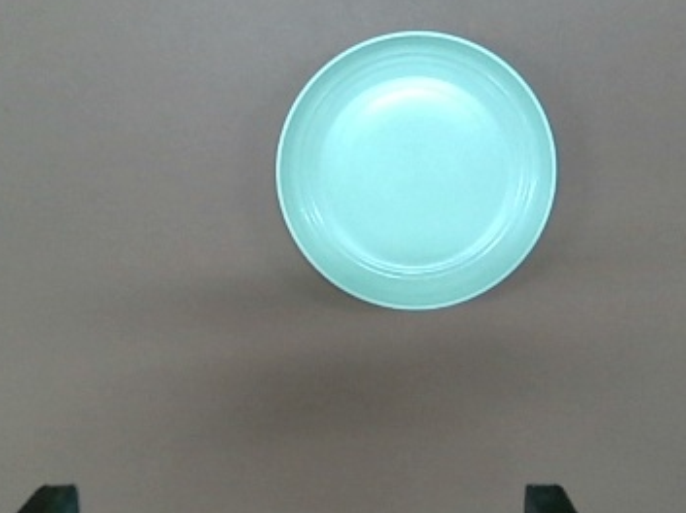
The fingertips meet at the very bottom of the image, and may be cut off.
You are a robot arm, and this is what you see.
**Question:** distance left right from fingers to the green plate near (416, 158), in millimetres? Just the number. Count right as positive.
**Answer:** +57

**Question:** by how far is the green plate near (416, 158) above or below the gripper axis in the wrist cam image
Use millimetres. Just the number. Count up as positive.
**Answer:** +70

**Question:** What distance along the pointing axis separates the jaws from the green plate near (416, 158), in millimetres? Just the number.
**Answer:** 393

